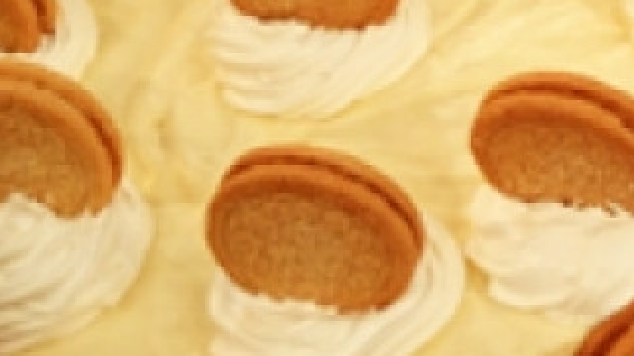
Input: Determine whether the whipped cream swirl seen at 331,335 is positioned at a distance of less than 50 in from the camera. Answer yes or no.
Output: yes
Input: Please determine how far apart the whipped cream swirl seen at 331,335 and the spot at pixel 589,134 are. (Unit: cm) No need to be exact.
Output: about 7 cm
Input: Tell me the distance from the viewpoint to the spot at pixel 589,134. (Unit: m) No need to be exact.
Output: about 0.51 m
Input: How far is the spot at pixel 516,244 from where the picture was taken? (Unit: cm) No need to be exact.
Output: about 53 cm
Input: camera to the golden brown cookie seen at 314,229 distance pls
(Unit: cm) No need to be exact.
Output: about 51 cm
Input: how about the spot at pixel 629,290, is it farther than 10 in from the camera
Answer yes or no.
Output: yes
